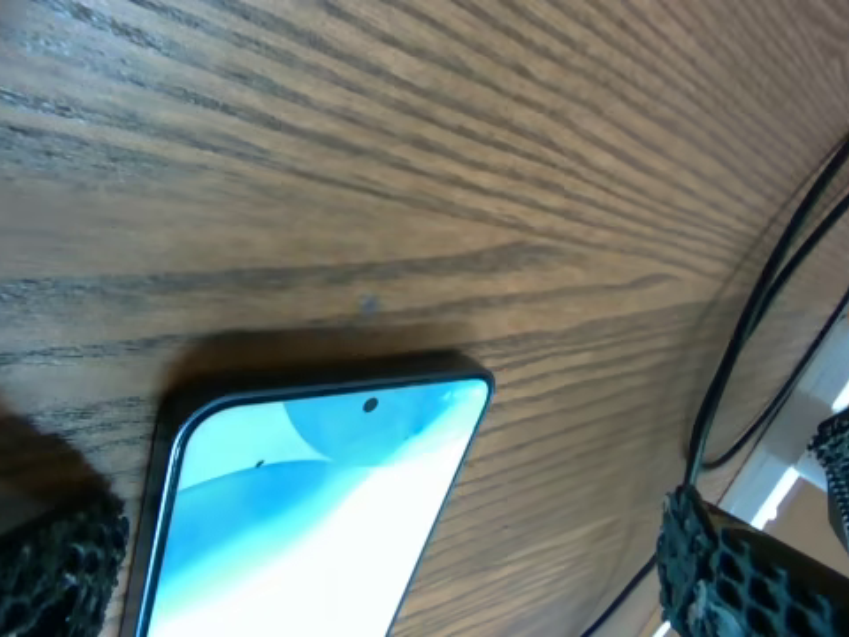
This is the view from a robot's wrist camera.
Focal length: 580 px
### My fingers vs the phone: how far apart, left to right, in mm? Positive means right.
-16

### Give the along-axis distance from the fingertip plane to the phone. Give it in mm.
15

